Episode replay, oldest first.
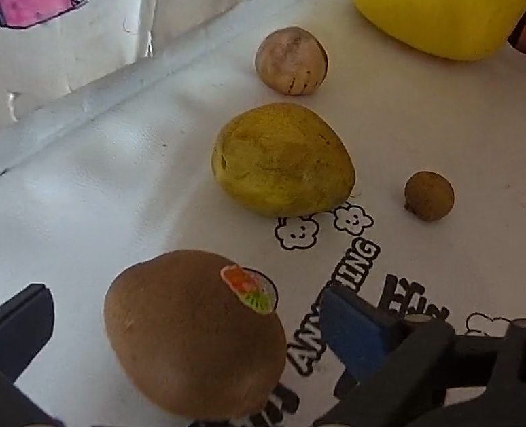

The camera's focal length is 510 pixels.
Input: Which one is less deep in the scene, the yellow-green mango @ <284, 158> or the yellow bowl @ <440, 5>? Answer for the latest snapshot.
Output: That's the yellow-green mango.
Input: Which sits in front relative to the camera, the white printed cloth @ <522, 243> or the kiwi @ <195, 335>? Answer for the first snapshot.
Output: Closer: the kiwi
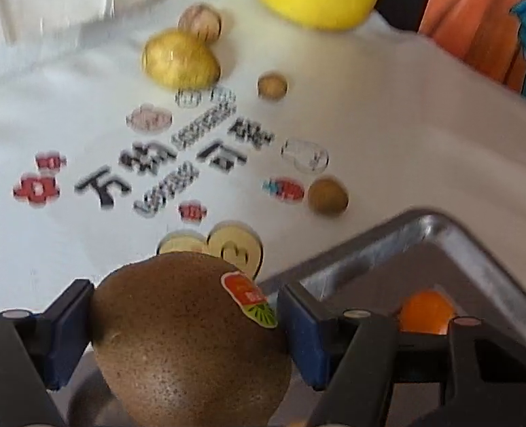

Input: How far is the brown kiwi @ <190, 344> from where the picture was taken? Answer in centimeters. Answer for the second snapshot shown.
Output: Depth: 12.2 cm.
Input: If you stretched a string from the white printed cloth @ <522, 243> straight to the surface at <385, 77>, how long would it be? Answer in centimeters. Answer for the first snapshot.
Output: Approximately 17.2 cm.
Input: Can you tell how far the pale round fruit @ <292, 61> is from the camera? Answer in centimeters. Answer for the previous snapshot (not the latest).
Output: That's 31.7 cm.
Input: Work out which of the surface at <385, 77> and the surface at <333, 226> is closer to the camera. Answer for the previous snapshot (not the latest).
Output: The surface at <333, 226> is closest.
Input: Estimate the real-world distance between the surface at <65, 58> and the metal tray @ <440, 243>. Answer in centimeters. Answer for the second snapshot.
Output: Best guess: 37.3 cm.
